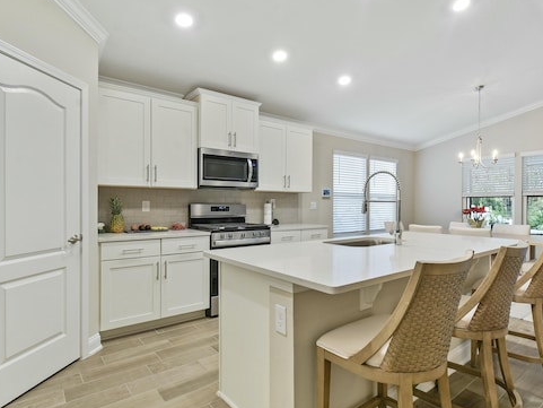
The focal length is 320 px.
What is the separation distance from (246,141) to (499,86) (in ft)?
12.2

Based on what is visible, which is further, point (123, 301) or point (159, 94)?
point (159, 94)

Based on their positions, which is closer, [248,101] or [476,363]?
[476,363]

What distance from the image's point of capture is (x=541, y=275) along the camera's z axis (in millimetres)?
2064

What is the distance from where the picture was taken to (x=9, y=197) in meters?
2.03

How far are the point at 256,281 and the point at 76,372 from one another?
1.68 meters

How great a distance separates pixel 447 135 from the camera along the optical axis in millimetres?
6278

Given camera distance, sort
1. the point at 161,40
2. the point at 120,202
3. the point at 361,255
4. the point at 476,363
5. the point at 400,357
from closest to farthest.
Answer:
the point at 400,357 → the point at 361,255 → the point at 476,363 → the point at 161,40 → the point at 120,202

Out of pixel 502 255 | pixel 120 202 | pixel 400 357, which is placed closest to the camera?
pixel 400 357

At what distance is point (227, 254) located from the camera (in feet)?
6.11

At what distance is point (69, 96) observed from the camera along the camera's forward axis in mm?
2447

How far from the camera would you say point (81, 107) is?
2.57 m

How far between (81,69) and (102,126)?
1.94 ft

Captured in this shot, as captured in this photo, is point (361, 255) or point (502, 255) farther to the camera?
point (361, 255)

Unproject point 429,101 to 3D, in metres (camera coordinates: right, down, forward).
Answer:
(2.39, -1.55, 4.71)

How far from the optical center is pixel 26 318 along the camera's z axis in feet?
7.05

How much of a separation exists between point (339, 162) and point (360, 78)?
6.16 feet

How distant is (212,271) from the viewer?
11.4 ft

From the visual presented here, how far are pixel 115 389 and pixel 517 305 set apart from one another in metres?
4.21

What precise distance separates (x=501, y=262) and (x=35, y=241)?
2.73m

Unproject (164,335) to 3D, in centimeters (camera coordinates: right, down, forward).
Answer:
(-98, 120, 306)

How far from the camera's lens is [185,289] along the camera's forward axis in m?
3.29

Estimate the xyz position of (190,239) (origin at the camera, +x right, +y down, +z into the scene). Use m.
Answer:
(-0.81, 0.35, 3.30)
